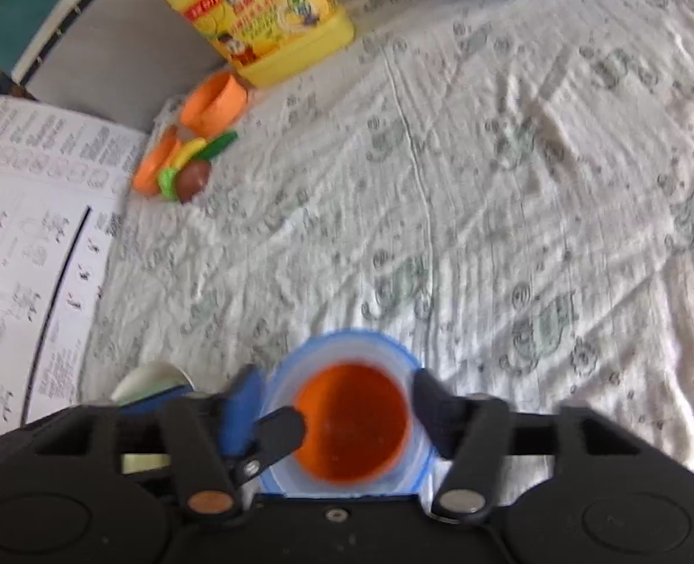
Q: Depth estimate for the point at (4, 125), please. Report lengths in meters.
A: 0.585 m
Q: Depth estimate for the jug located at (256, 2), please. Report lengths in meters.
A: 0.370 m
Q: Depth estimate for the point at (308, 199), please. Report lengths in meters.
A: 0.347 m
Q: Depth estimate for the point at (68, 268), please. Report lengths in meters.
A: 0.543 m
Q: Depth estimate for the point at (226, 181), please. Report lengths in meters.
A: 0.432 m
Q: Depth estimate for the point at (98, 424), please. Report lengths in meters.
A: 0.076 m
